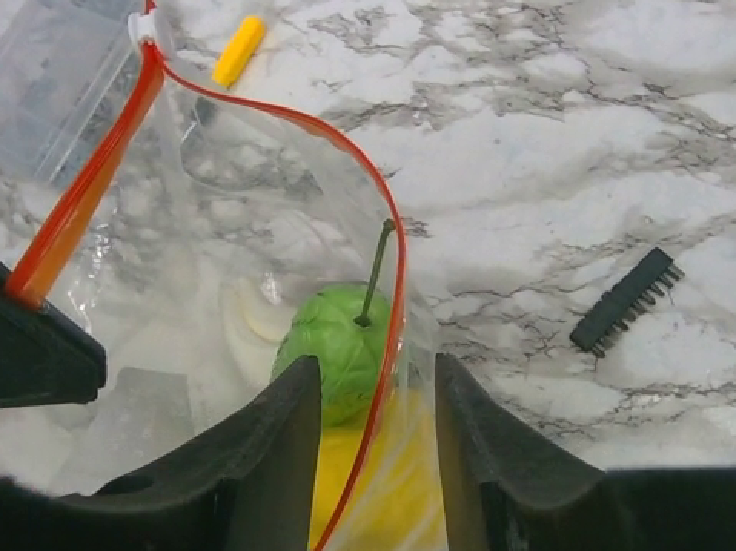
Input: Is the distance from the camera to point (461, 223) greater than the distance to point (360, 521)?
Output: Yes
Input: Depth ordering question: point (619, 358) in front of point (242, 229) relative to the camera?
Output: Yes
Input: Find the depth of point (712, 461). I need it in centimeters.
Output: Roughly 32.6 cm
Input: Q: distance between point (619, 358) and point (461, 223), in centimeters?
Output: Roughly 13.5 cm
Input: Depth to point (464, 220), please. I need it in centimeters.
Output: Roughly 41.3 cm
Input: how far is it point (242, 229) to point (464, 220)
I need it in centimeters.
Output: Roughly 17.4 cm
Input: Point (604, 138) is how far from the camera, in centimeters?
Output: Roughly 39.4 cm
